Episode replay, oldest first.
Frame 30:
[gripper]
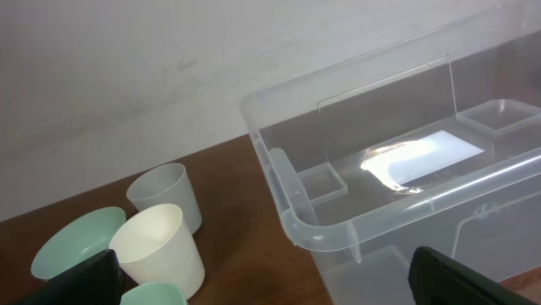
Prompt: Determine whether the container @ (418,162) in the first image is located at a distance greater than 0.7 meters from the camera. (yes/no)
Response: No

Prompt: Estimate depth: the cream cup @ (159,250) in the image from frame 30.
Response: 0.262 meters

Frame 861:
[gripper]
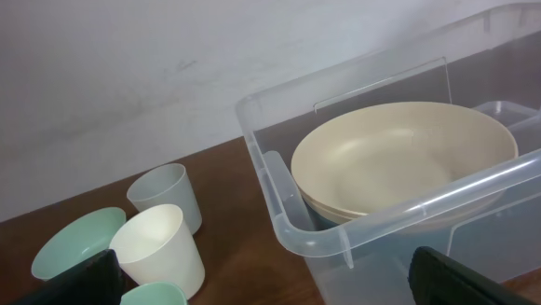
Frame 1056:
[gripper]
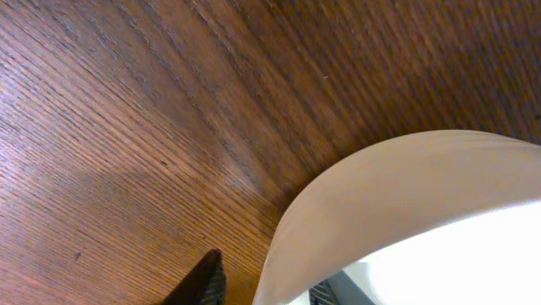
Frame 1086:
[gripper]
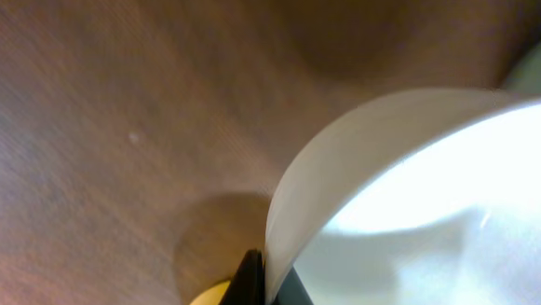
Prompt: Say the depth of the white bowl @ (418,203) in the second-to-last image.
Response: 0.053 meters

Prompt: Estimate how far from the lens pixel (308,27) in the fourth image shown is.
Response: 0.165 meters

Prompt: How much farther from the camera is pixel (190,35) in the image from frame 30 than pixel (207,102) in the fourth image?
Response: 0.356 meters

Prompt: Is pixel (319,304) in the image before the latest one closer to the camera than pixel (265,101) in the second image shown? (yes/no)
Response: Yes

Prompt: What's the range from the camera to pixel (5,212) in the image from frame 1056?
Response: 0.104 meters

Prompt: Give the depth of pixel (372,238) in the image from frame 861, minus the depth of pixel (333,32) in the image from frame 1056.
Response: 0.069 meters

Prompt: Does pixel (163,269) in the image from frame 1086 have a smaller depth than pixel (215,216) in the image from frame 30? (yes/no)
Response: Yes

